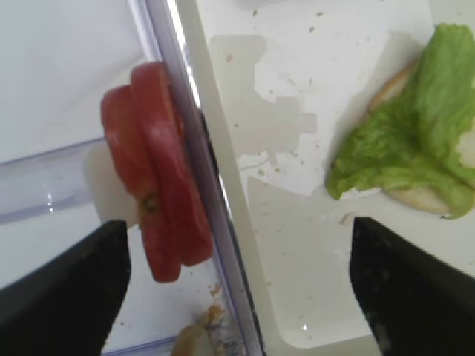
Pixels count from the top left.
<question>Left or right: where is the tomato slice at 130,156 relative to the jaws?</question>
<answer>Left.</answer>
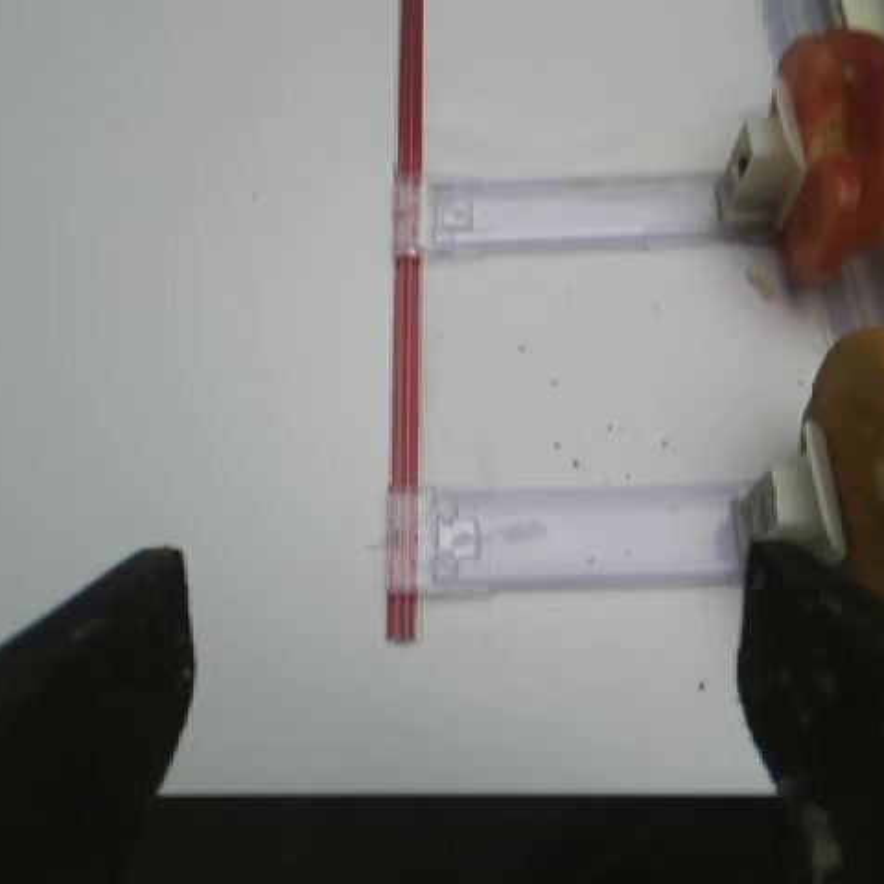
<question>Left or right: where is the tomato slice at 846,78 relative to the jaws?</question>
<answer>Right.</answer>
